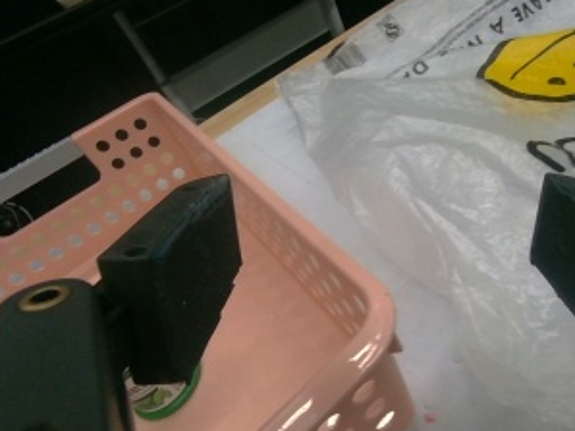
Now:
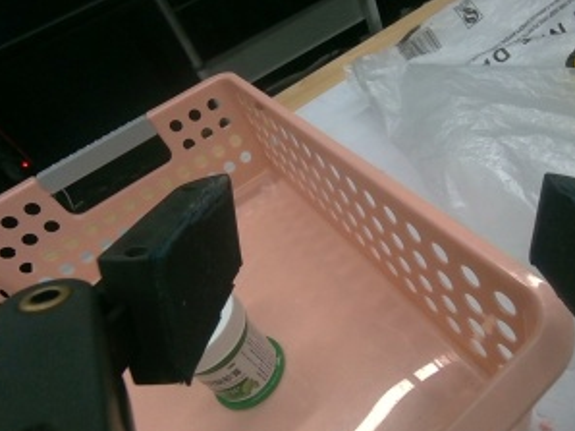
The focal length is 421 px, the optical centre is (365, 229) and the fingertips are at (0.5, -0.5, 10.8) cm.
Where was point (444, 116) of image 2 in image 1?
[352, 129]
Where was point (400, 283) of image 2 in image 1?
[308, 290]
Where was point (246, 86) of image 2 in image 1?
[166, 105]
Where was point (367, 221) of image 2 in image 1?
[270, 233]
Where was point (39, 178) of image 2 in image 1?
out of view
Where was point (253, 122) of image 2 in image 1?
[181, 141]
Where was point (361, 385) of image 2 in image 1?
[274, 385]
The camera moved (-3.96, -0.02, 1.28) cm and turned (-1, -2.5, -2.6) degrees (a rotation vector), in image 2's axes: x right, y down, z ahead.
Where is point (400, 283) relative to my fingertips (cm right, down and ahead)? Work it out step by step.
In image 1: (308, 290)
Lens distortion: small
Corrected for the turn = (308, 290) rotated by (1, 2.5, 2.6) degrees = (324, 280)
Disparity in x = 324 - 400 = -76 px
Pixels from centre = 324 - 365 = -41 px
Depth = (focal length * move right - pixels from centre * move ahead) / disparity = (421 * (-3.96) - (-41) * 1.28) / (-76) = (-1667.16 - (-52.48)) / (-76) = -1614.68 / (-76) = 21.2 cm
Right of the camera = (x - centre x) * depth / focal length = (400 - 365) * 21.2 / 421 = 1.8 cm
Down from the camera = (y - centre y) * depth / focal length = (283 - 229) * 21.2 / 421 = 2.7 cm
From the fingertips = (right, down, depth) - fingertips = (1.8, 2.7, 21.2) - (0.5, -0.5, 10.8) = (1.3, 3.2, 10.4) cm
Is that point where the fingertips would close? no
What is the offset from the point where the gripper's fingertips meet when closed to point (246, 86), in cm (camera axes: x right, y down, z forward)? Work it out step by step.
In image 1: (166, 105)
Lens distortion: small
Corrected for the turn = (166, 105) rotated by (1, 2.5, 2.6) degrees = (193, 91)
Disparity in x = 193 - 246 = -53 px
Pixels from centre = 193 - 365 = -172 px
Depth = (focal length * move right - pixels from centre * move ahead) / disparity = (421 * (-3.96) - (-172) * 1.28) / (-53) = (-1667.16 - (-220.16)) / (-53) = -1447 / (-53) = 27.3 cm
Right of the camera = (x - centre x) * depth / focal length = (246 - 365) * 27.3 / 421 = -7.7 cm
Down from the camera = (y - centre y) * depth / focal length = (86 - 229) * 27.3 / 421 = -9.3 cm
From the fingertips = (right, down, depth) - fingertips = (-7.7, -9.3, 27.3) - (0.5, -0.5, 10.8) = (-8.2, -8.8, 16.5) cm
Is that point where the fingertips would close? no
